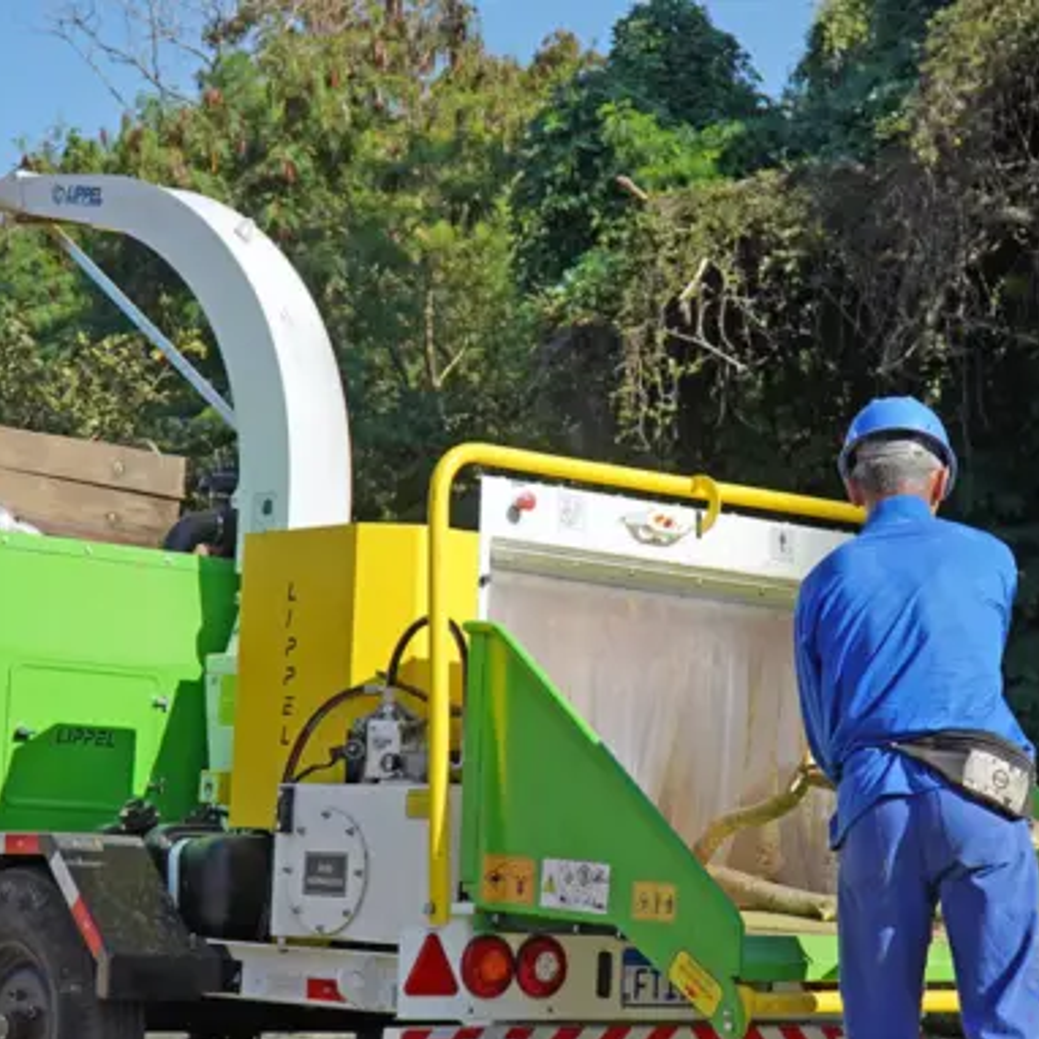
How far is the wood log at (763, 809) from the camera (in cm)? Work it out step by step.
Edges: (692, 850), (822, 772)
Real span ≈ 40.8 cm
Span in pixels = √((822 − 692)² + (850 − 772)²) = 152 px
Focal length ≈ 2400 px
Depth = focal length × real span / span in pixels = 2400 × 40.8 / 152 = 644.2 cm
